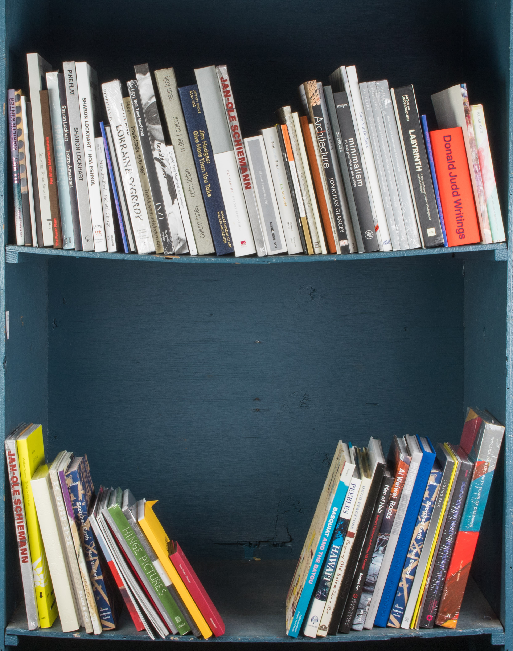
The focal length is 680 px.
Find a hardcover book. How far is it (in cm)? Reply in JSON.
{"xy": [470, 510], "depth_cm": 99.5}
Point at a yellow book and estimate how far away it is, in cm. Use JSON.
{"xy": [34, 532], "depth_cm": 100.2}
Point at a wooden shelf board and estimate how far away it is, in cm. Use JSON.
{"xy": [255, 262], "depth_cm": 100.1}
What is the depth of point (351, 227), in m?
0.999
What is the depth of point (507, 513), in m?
0.994
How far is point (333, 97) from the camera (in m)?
0.978
